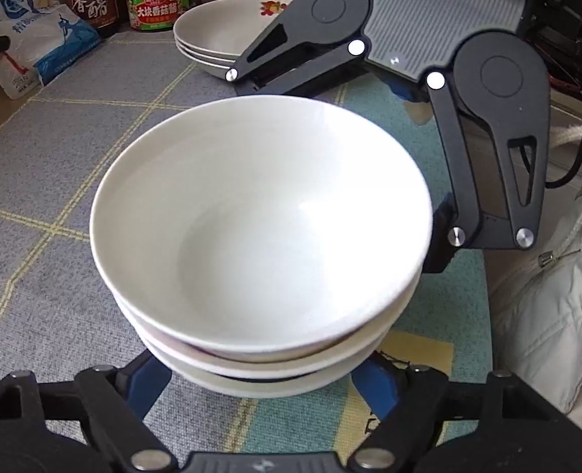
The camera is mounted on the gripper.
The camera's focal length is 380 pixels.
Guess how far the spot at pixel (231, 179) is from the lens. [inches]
6.1 in
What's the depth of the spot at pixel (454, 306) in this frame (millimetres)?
204 mm
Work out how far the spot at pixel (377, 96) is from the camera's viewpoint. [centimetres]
34.6 cm
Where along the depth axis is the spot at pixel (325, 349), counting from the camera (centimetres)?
9.0 cm
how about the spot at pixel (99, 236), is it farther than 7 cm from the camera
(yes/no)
Yes
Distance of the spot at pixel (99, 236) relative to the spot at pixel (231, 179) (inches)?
2.5 in
